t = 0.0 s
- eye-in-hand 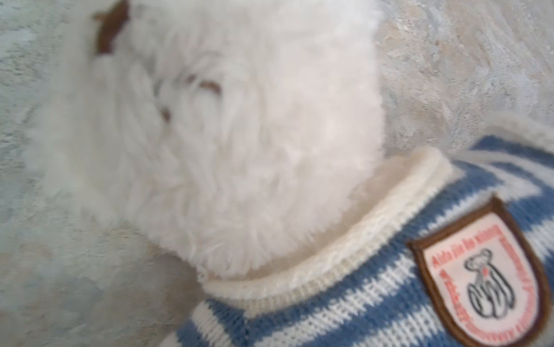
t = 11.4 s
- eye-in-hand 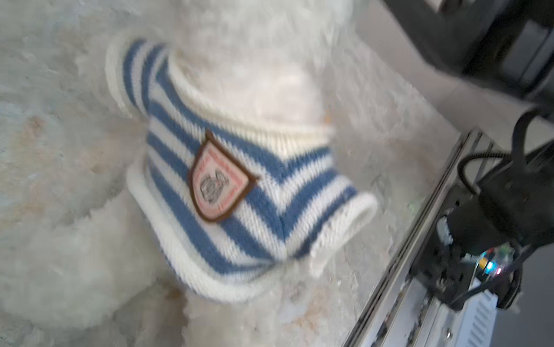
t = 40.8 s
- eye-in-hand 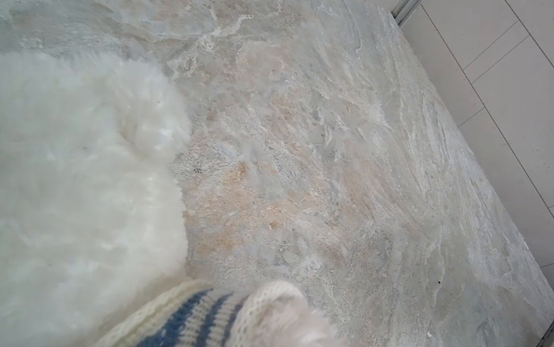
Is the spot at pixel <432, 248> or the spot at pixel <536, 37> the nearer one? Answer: spot at pixel <432, 248>
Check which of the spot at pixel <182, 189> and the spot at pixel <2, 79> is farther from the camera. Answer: spot at pixel <182, 189>
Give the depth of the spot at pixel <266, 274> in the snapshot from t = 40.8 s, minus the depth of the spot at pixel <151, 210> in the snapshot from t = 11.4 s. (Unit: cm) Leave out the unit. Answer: 9.2
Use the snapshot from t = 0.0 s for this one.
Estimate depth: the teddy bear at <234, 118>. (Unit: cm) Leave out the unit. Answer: 7.7
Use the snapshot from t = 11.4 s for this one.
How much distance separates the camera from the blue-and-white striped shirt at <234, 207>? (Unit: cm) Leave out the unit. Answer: 13.4
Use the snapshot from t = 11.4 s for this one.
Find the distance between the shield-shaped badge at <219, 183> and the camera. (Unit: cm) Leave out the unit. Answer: 13.7
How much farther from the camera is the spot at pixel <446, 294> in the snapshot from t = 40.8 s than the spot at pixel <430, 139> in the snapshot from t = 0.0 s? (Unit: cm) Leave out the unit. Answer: 13.4
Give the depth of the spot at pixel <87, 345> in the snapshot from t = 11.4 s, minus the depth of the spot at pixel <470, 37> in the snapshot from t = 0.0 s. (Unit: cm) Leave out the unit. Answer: -5.6
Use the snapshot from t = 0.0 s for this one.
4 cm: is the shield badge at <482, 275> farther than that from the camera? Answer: yes
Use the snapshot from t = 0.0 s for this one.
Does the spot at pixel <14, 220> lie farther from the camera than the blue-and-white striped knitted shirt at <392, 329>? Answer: yes
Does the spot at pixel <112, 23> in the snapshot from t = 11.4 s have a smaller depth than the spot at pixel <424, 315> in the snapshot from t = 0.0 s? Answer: no
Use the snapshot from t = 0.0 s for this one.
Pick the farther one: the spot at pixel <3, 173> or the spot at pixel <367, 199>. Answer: spot at pixel <3, 173>
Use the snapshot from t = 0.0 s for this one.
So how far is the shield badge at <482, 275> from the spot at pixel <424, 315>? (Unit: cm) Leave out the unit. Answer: 1.9
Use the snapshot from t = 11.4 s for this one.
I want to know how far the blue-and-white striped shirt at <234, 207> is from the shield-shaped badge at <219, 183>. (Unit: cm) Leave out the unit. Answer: 1.3
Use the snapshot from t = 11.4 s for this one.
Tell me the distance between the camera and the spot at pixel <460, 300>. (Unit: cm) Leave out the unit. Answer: 31.0
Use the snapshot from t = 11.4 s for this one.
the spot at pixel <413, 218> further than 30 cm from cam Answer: yes
